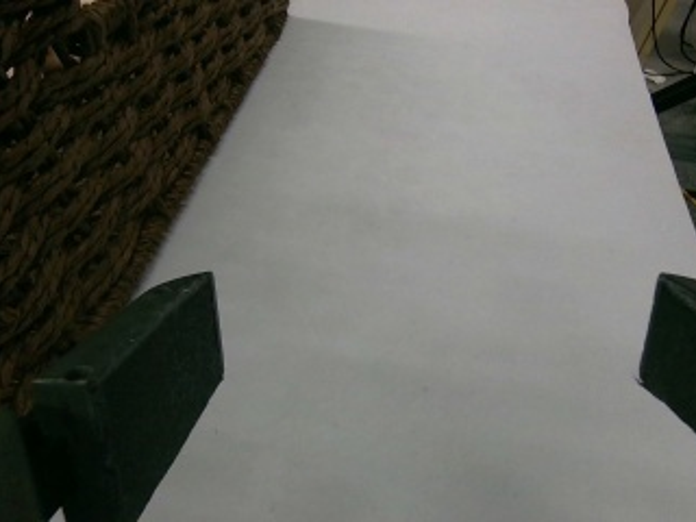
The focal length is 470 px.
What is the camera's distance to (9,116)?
0.113 metres

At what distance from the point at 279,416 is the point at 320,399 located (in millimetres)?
14

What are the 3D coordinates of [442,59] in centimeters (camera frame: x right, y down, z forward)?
(5.6, -11.9, 27.5)

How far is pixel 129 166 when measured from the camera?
0.521 feet

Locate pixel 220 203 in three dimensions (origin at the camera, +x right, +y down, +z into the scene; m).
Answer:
(-0.053, -0.024, 0.203)

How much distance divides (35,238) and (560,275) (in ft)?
0.564

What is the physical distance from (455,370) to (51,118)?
136 mm

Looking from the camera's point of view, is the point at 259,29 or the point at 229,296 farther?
the point at 259,29

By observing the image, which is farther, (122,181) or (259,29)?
(259,29)

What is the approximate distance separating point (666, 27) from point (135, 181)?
1.597m

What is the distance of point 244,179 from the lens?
21.2 centimetres

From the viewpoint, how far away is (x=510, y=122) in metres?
0.240

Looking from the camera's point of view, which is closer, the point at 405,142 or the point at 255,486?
the point at 255,486

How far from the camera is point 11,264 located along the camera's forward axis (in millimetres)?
118

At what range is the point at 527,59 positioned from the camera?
277 mm

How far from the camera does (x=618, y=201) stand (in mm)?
205

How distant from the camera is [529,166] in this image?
21.9 cm

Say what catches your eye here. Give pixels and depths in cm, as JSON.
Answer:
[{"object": "bare white tabletop", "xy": [440, 242], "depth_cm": 19.1}]
